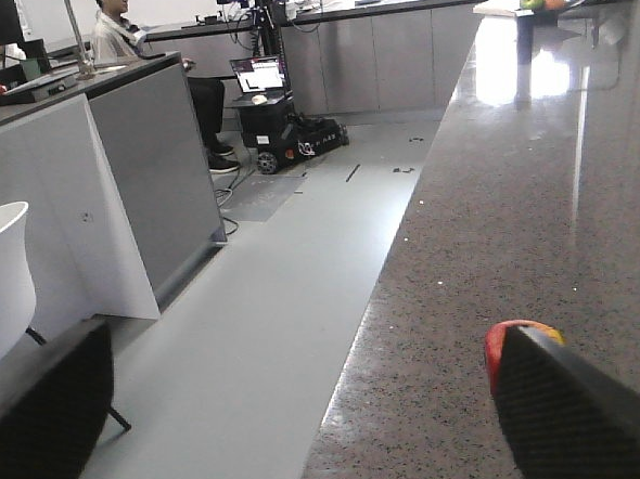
pixel (597, 296) distance to camera (metres): 0.57
pixel (136, 167)–pixel (120, 474) distance (metres): 1.08
how much farther pixel (535, 1) is than pixel (555, 432) (metres): 1.96
depth excess of pixel (228, 312) over pixel (120, 474) (metres): 0.63
more remote of pixel (136, 167) and pixel (567, 363): pixel (136, 167)
